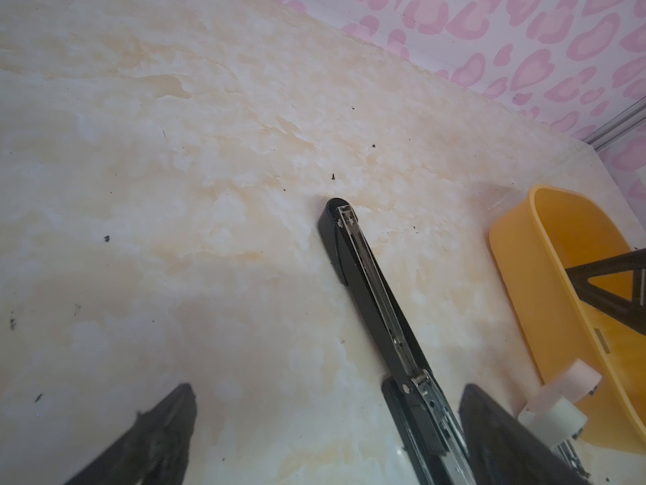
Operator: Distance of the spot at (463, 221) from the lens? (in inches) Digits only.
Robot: 13.1
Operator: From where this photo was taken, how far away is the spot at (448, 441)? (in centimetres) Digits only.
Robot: 18.2
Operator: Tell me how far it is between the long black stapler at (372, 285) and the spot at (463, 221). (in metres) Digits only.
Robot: 0.187
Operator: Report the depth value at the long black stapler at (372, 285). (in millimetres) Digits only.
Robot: 212
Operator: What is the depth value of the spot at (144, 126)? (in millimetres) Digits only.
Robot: 227
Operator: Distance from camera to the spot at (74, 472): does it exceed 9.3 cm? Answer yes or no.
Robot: yes
